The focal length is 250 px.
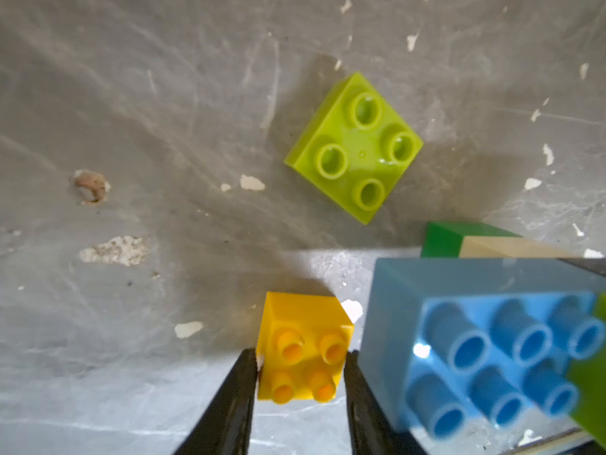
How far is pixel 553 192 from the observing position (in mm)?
129

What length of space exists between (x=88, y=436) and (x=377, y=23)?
0.607ft

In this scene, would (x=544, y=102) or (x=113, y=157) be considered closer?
(x=113, y=157)

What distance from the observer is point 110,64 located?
7.2cm

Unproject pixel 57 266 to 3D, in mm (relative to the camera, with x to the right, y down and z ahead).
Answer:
(-82, 12, 82)

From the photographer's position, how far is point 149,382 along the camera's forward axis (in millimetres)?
102

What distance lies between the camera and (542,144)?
0.392ft

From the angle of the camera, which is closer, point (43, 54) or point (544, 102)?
point (43, 54)

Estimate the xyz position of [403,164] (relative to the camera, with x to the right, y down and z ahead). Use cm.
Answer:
(3.1, -1.9, 8.0)

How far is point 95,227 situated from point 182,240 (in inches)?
1.07

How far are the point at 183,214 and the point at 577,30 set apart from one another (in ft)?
0.574

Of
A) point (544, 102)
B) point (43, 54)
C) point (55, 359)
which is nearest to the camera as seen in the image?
point (43, 54)

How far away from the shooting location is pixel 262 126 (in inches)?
3.42

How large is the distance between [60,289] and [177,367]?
0.162 feet

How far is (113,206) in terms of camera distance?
8.2cm

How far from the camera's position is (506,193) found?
0.122 metres

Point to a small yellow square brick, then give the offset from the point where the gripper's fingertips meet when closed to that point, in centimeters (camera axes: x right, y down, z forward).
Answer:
[304,315], offset (0.3, -1.9, -0.4)

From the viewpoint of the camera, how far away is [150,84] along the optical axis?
7.6 centimetres
